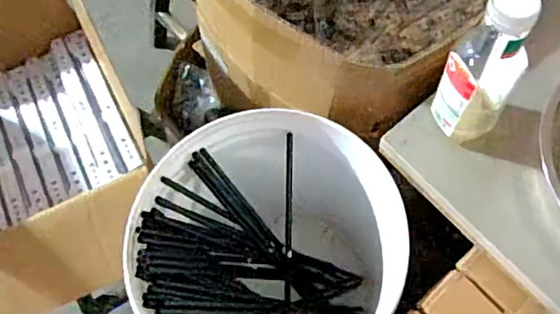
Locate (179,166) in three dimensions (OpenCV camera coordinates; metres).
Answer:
(-0.114, 0.007, 0.691)

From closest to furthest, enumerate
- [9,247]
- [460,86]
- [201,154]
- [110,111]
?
1. [460,86]
2. [201,154]
3. [9,247]
4. [110,111]

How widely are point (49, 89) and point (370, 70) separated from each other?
575 millimetres

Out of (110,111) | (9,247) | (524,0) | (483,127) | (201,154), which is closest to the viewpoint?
(524,0)

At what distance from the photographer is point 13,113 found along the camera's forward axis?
3.097 ft

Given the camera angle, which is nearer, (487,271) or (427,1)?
(487,271)

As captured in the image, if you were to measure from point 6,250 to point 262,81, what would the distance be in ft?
1.266

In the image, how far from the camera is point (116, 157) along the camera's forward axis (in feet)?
2.901

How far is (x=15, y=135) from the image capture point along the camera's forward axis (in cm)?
90.5

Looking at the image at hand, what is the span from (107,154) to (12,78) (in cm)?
23.0

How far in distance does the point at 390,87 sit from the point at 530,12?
221 millimetres

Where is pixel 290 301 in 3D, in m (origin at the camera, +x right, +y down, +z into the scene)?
(0.019, 0.196, 0.834)

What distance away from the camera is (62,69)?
3.119 ft

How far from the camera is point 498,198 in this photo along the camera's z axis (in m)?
0.598

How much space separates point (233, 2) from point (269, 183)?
304 millimetres

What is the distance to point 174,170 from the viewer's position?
0.691m

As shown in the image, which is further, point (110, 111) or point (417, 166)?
point (110, 111)

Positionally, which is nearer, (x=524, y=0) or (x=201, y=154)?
(x=524, y=0)

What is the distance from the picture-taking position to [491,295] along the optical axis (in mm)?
600

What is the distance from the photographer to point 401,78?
24.73 inches

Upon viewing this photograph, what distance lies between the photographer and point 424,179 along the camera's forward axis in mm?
613

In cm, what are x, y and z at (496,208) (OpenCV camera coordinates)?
(23.0, 5.3, 60.0)

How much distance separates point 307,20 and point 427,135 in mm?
401
